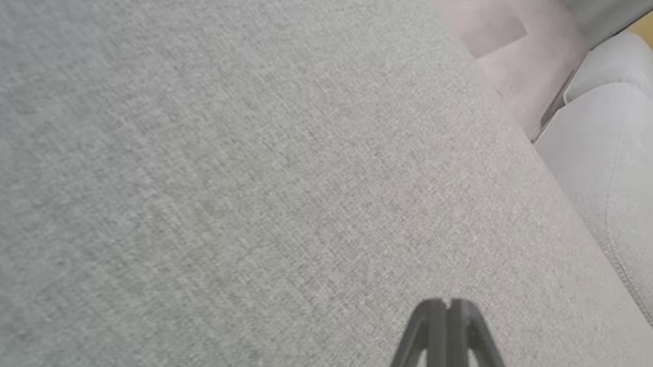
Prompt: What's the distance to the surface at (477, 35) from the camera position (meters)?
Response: ~1.687 m.

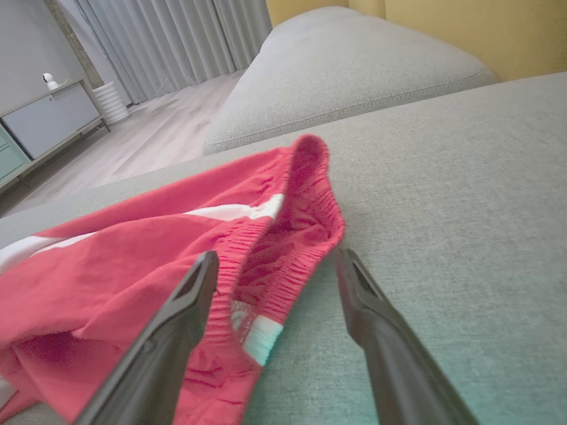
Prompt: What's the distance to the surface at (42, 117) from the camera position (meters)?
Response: ~2.089 m.

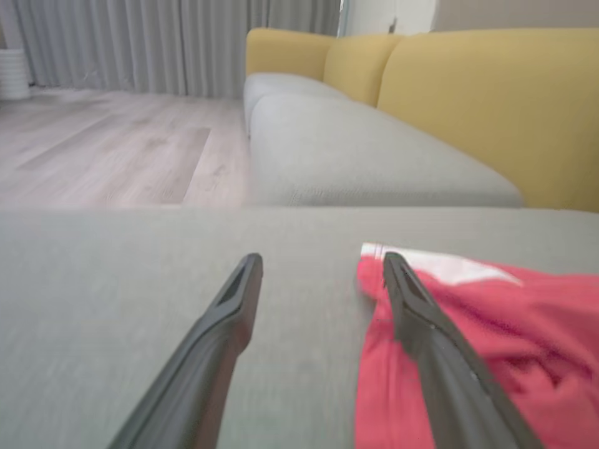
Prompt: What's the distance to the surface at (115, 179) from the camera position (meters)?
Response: ~1.308 m.

